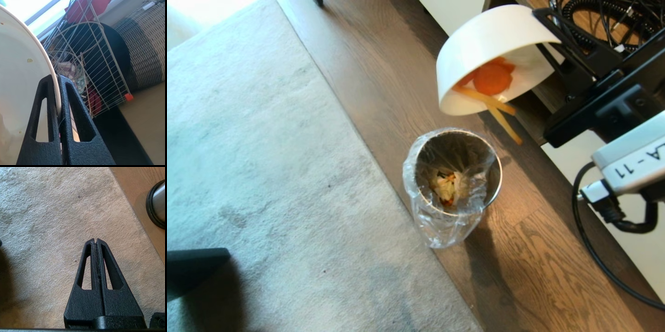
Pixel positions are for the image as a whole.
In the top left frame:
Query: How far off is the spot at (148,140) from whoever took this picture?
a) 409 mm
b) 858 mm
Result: b
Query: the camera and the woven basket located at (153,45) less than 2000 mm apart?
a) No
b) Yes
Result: b
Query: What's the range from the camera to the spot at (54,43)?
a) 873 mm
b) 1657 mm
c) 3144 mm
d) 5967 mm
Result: a
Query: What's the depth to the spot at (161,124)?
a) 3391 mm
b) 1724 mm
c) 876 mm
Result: c
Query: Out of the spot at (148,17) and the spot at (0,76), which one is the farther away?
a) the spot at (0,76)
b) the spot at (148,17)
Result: b
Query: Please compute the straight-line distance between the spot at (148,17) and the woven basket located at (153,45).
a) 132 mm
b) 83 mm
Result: a
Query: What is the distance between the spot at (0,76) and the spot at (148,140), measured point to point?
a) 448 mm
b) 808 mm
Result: b
